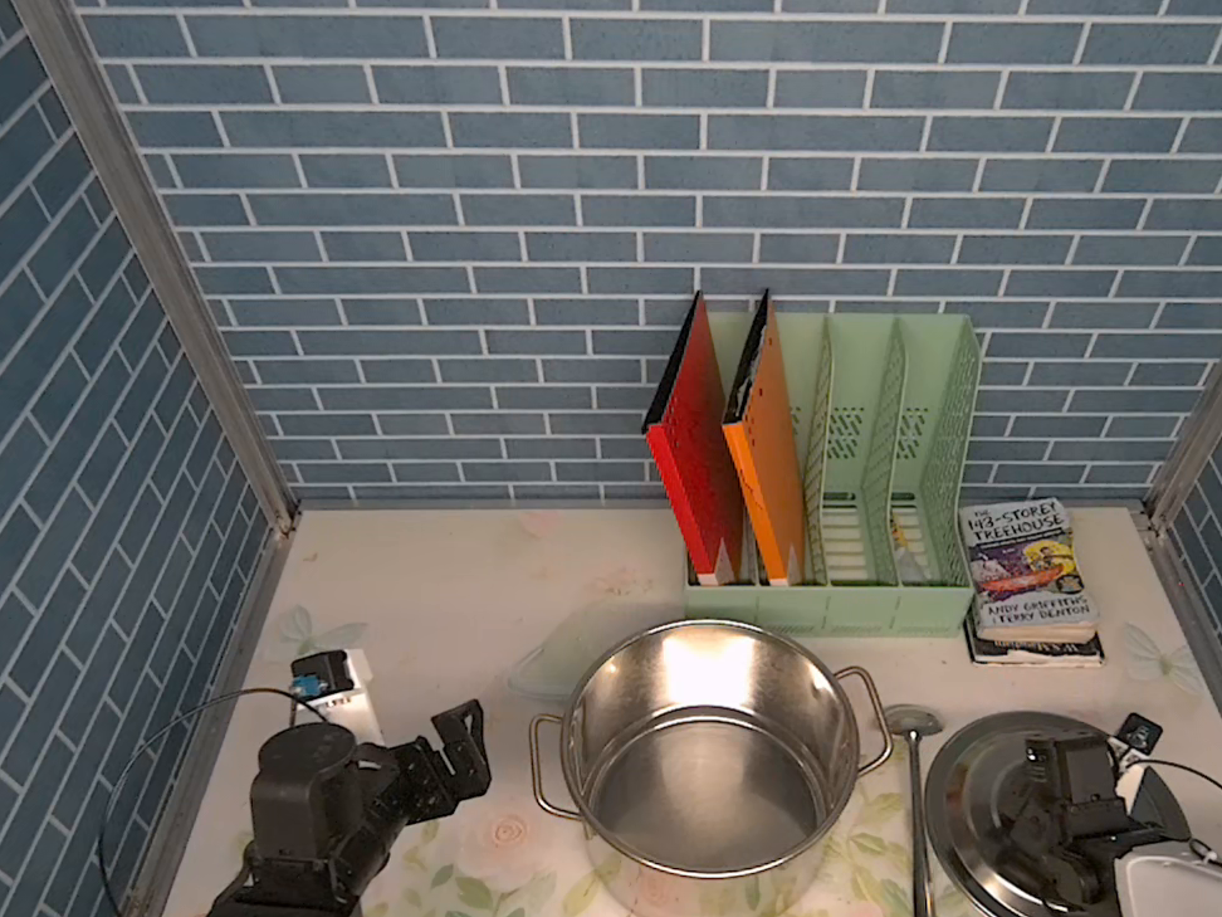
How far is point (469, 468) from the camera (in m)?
1.227
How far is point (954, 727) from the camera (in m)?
1.016
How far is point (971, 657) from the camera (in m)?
1.081
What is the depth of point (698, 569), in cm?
103.3
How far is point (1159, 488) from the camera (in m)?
1.252
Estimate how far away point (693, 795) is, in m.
0.975
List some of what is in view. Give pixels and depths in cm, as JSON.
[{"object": "treehouse paperback book", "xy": [1029, 588], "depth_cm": 108.6}, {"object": "red file folder", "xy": [685, 424], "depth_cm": 90.2}, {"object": "dark book underneath", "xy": [1089, 647], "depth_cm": 106.8}, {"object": "orange file folder", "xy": [756, 419], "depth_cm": 90.5}]
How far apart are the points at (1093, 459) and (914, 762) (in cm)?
53.5
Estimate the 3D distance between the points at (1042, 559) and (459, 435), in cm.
74.0
